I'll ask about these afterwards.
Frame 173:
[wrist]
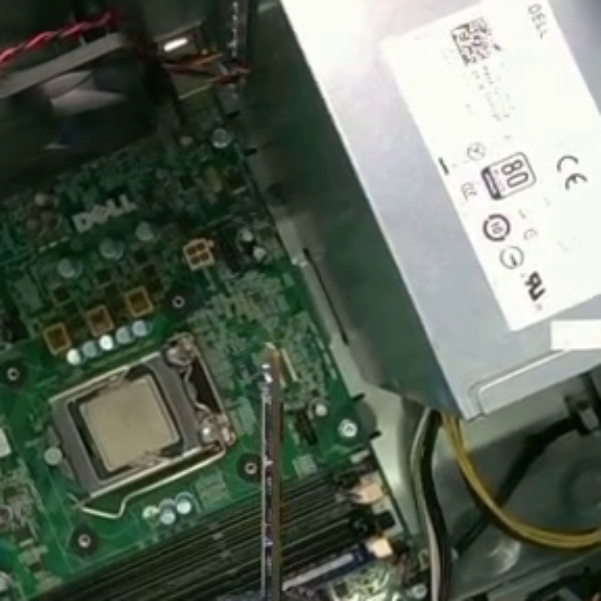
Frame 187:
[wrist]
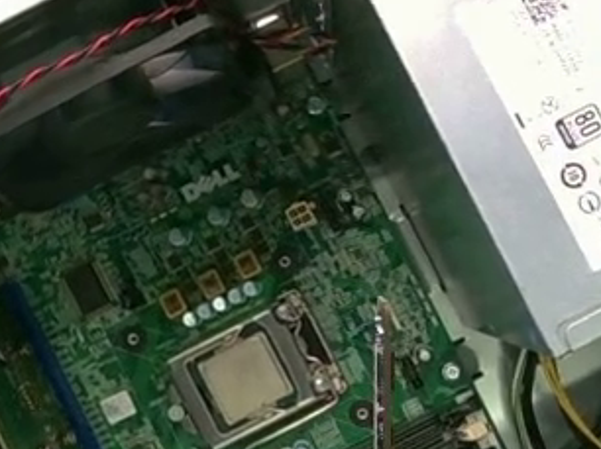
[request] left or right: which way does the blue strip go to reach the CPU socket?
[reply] right
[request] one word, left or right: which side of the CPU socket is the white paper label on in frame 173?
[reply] right
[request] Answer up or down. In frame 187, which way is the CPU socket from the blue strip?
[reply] down
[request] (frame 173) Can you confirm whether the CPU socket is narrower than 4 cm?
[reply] No.
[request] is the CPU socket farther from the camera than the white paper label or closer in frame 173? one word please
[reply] farther
